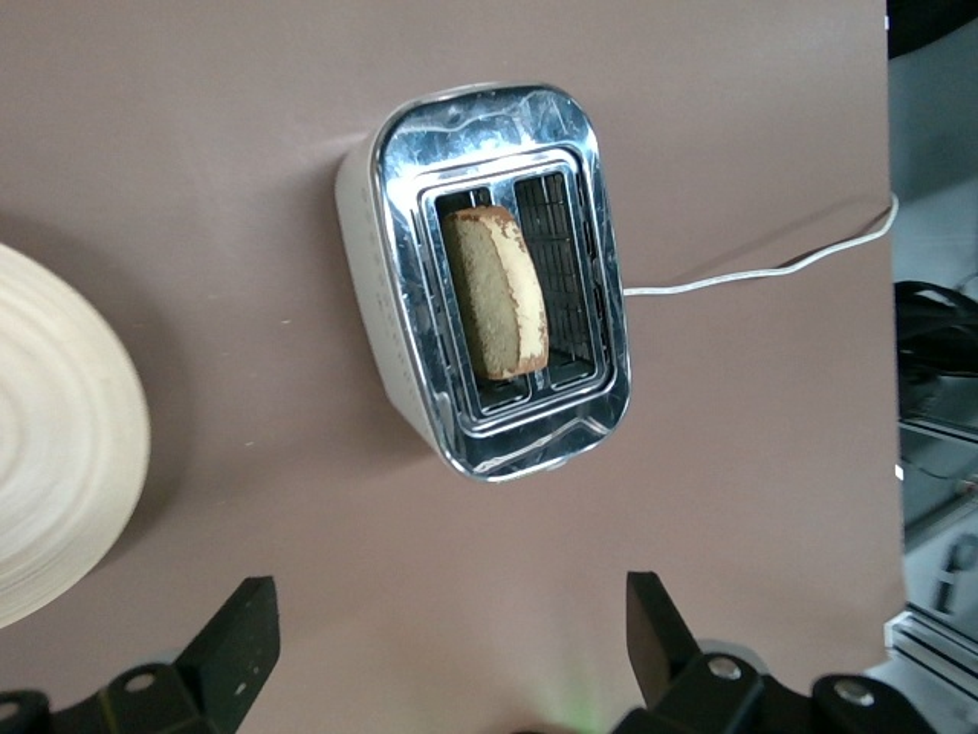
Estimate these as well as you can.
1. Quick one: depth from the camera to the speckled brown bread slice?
Somewhere near 35cm.
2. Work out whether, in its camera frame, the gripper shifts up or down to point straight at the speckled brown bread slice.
Up.
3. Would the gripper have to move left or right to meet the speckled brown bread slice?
Right for the speckled brown bread slice.
